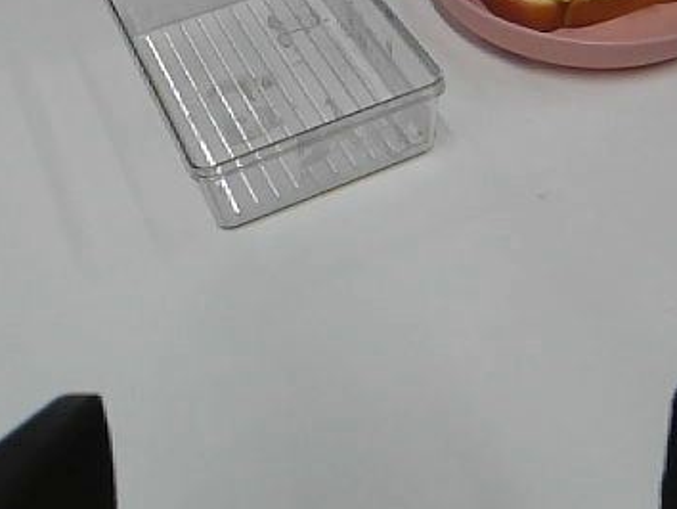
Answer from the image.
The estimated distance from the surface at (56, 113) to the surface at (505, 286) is 11 inches.
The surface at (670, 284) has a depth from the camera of 17 inches.
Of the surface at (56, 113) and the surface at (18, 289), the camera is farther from the surface at (56, 113).
